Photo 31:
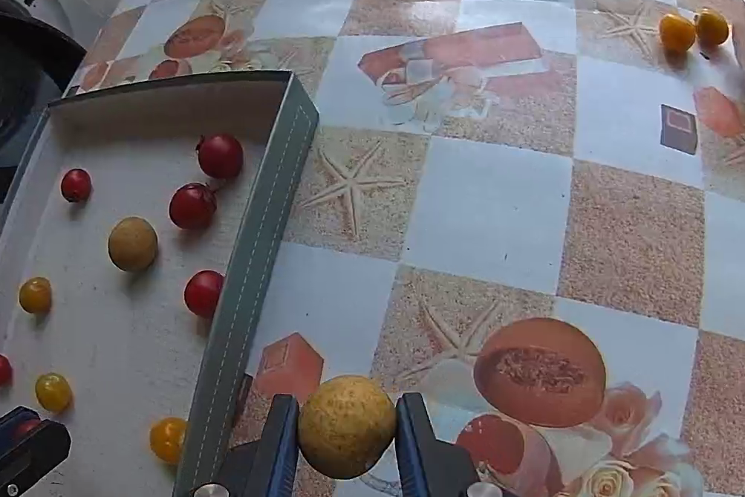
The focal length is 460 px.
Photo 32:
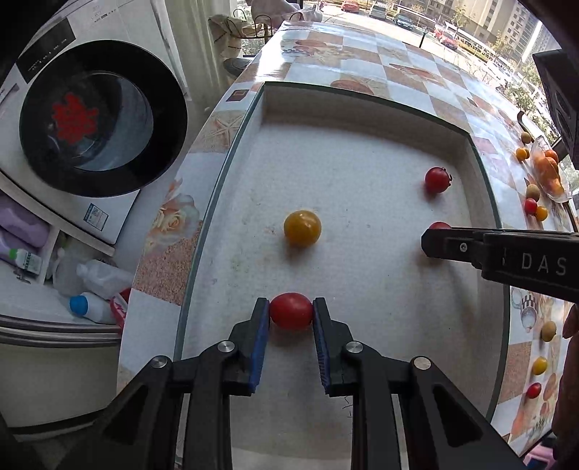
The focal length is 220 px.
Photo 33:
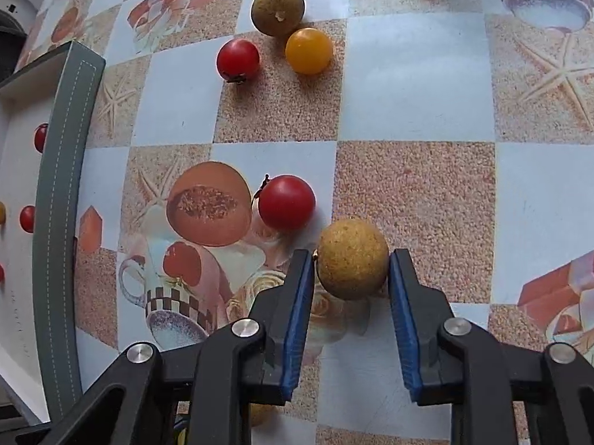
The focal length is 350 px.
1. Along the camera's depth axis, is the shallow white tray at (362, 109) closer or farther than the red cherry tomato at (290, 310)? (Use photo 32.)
farther
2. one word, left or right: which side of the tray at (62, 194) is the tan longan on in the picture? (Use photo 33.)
right
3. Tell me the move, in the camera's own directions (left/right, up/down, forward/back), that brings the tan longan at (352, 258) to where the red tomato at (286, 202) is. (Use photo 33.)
2.5 cm left, 1.6 cm up and 2.3 cm forward
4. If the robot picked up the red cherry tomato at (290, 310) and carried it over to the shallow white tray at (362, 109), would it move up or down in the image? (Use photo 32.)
up
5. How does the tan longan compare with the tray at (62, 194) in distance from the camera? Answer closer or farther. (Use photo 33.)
closer
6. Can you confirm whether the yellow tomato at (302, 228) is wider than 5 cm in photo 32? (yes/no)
no
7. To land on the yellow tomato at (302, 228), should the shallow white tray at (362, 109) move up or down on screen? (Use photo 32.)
down
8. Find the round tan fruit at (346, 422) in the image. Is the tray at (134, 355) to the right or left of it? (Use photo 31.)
left
